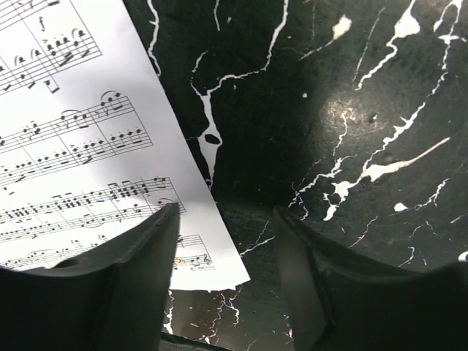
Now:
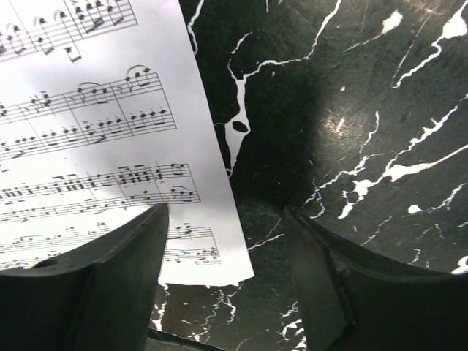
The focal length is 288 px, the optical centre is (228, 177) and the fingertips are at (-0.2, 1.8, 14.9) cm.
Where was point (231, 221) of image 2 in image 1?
[218, 229]
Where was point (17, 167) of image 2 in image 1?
[21, 189]
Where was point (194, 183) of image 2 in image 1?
[177, 194]
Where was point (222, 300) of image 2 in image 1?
[225, 304]
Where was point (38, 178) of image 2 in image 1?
[40, 198]
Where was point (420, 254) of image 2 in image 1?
[414, 251]
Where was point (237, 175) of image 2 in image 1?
[217, 185]
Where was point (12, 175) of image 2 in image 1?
[17, 197]
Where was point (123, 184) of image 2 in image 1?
[115, 199]
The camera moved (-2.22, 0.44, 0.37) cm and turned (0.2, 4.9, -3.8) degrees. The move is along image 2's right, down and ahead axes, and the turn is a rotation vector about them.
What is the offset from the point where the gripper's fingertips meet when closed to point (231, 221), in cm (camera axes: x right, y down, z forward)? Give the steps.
Match in image 1: (218, 229)
Lens distortion: small
With the camera's turn undone = (218, 229) rotated by (-0.2, -4.9, 3.8) degrees = (190, 229)
Parallax in x = 190 - 231 = -41 px
Pixels from centre = 190 - 228 = -38 px
Depth = (focal length * move right - pixels from centre * move ahead) / parallax = (288 * (-2.22) - (-38) * 0.37) / (-41) = (-639.36 - (-14.06)) / (-41) = -625.3 / (-41) = 15.3 cm
Right of the camera = (x - centre x) * depth / focal length = (231 - 228) * 15.3 / 288 = 0.2 cm
Down from the camera = (y - centre y) * depth / focal length = (221 - 177) * 15.3 / 288 = 2.3 cm
From the fingertips = (right, down, depth) - fingertips = (0.2, 2.3, 15.3) - (-0.2, 1.8, 14.9) = (0.4, 0.5, 0.4) cm
Between the fingers? yes
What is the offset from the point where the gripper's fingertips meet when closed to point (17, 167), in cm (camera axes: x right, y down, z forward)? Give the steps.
Match in image 1: (21, 189)
Lens distortion: small
With the camera's turn undone = (21, 189) rotated by (-0.2, -4.9, 3.8) degrees = (-19, 175)
Parallax in x = -19 - 17 = -36 px
Pixels from centre = -19 - 228 = -247 px
Depth = (focal length * move right - pixels from centre * move ahead) / parallax = (288 * (-2.22) - (-247) * 0.37) / (-36) = (-639.36 - (-91.39)) / (-36) = -547.97 / (-36) = 15.2 cm
Right of the camera ≈ -11.3 cm
Down from the camera ≈ -0.6 cm
From the fingertips = (right, down, depth) - fingertips = (-11.3, -0.6, 15.2) - (-0.2, 1.8, 14.9) = (-11.1, -2.4, 0.3) cm
Between the fingers? no
